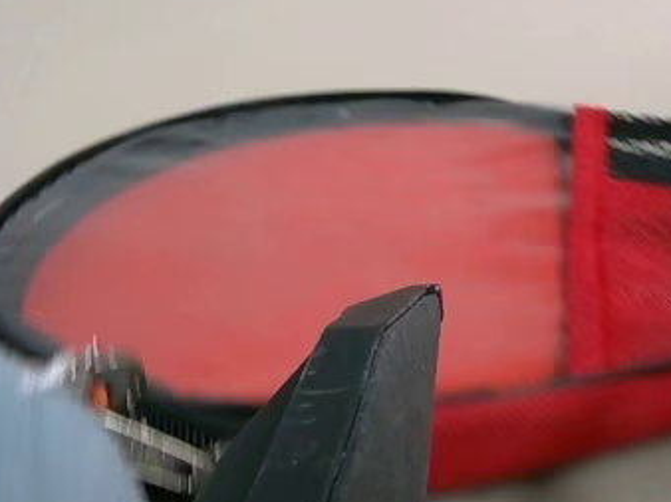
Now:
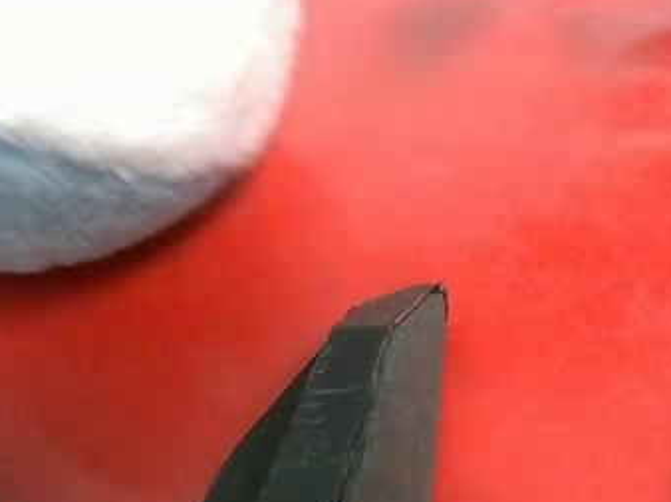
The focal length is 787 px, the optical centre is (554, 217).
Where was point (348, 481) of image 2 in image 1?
on the gripper
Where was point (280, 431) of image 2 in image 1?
on the gripper
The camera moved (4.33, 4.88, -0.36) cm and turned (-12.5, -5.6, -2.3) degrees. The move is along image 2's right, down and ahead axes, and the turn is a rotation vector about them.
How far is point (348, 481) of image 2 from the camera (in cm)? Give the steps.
Same point in image 1: it moves with the camera, so can't triangulate
Depth by eye ≈ 6.3 cm
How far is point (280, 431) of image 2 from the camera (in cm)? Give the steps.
Same point in image 1: it moves with the camera, so can't triangulate
Depth by eye ≈ 7.0 cm
